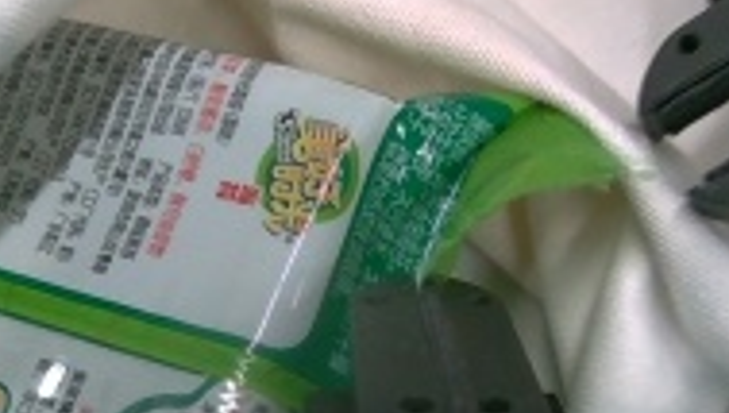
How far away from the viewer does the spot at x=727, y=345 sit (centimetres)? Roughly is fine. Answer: 12 centimetres
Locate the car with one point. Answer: I'd need a view that shows the car, and this one doesn't.
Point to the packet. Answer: x=102, y=333
